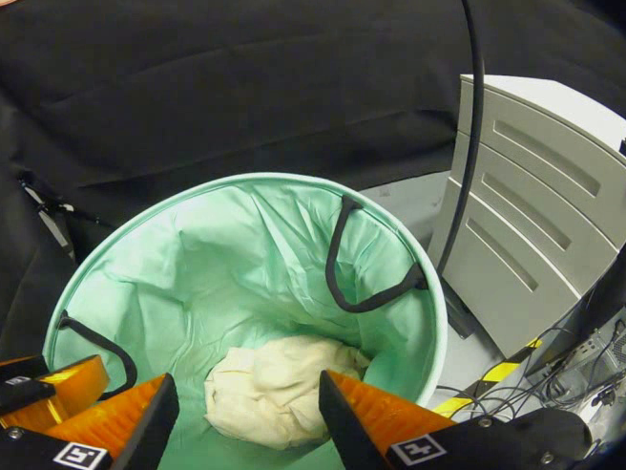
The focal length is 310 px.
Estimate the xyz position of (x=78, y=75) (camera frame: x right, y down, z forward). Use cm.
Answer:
(-53.3, -46.0, 48.0)

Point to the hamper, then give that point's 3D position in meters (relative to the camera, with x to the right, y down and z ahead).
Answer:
(105, 264), at (-0.255, 0.041, 0.313)

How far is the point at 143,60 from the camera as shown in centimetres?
53.2

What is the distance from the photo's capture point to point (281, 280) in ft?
1.37

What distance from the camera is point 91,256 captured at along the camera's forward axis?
30.6 centimetres

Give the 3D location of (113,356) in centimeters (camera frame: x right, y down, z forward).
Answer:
(-23.0, 16.9, 27.9)

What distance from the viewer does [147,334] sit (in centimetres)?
35.4

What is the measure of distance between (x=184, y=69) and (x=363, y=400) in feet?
2.57

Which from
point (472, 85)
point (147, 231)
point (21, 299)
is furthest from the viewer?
point (21, 299)

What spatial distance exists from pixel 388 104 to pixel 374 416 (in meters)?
0.95

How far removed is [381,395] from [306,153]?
82.8 centimetres

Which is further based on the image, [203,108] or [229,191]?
[203,108]

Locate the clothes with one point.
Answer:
[277,390]

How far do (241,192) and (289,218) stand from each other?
0.07 m

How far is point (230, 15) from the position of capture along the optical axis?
540mm

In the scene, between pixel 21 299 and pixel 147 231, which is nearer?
pixel 147 231

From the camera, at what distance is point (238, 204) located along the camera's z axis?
14.44 inches

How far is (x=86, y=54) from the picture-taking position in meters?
0.45

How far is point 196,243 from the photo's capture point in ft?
1.20
